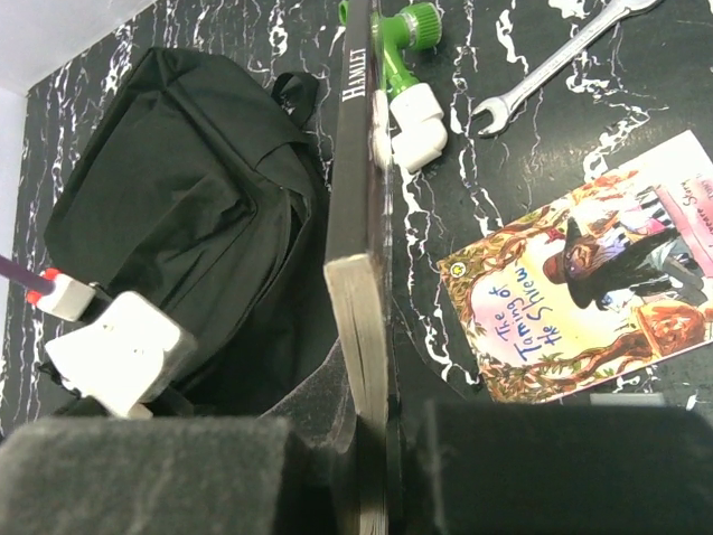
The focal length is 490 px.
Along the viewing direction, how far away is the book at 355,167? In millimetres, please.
90 mm
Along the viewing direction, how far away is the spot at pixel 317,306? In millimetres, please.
434 mm
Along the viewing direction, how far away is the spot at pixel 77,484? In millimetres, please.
32 mm
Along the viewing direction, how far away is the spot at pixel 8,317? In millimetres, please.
773 mm
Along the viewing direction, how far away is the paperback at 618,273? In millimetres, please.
321 mm
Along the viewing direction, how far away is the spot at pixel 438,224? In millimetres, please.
411 mm
